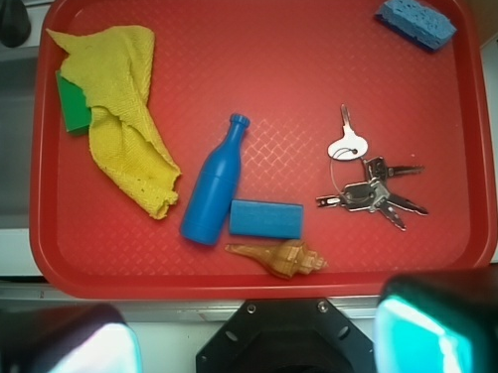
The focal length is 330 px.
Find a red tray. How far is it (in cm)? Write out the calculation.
Location: (255, 278)
Endpoints: (34, 137), (488, 127)
Span in the image = sqrt((488 - 34)^2 + (137 - 127)^2) = 454 px
Physical span: about 40.6 cm
Depth = focal length * physical span / span in the image = 330 * 40.6 / 454 = 29.5 cm
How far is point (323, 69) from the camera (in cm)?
30.1
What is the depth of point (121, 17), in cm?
29.8
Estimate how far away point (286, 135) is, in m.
0.29
